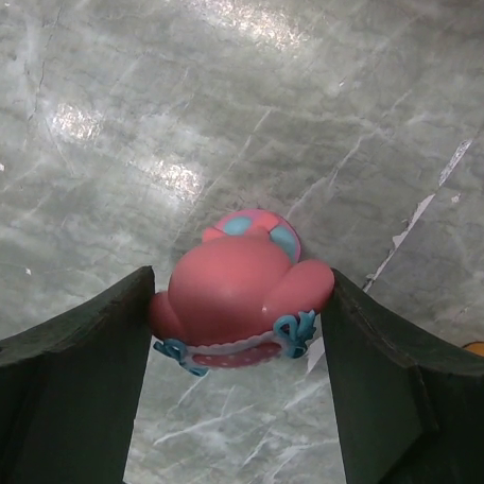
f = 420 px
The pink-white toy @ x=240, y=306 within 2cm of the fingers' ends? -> No.
